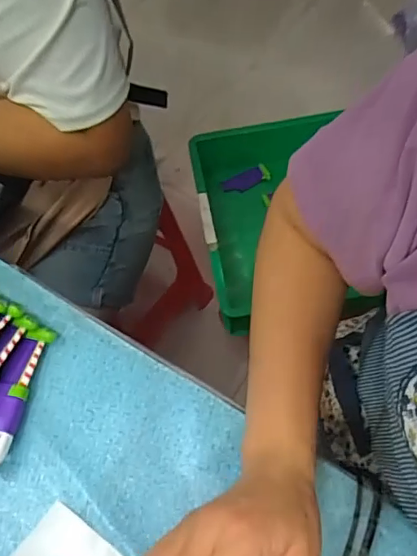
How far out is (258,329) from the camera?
385mm

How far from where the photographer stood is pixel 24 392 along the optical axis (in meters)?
0.40

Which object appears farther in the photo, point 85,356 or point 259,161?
point 259,161

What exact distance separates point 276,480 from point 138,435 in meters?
0.13

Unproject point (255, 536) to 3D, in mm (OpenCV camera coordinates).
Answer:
(25, 140, 266)

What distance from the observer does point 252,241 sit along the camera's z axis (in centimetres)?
95.9

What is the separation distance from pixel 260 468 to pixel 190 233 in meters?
1.26

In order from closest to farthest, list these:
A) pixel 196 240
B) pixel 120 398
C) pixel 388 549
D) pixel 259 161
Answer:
pixel 388 549
pixel 120 398
pixel 259 161
pixel 196 240

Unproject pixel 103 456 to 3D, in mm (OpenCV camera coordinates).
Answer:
(-82, 139, 385)

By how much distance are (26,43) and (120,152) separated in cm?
17.1

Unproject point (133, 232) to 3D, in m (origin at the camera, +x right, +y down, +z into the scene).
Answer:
(-0.117, -0.070, 0.804)

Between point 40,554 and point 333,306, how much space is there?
27.8cm

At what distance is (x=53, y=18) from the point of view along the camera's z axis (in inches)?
19.70

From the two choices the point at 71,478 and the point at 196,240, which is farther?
the point at 196,240

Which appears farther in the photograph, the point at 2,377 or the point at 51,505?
the point at 2,377

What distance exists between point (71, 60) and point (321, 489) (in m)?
0.45

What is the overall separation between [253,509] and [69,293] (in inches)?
21.18

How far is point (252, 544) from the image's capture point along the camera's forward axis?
263mm

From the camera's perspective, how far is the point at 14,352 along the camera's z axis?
1.397 ft

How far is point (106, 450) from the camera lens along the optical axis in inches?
15.25

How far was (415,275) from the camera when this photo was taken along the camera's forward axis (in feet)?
0.79

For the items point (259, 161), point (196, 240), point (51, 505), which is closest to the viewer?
point (51, 505)

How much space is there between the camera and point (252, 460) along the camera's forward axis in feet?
1.07
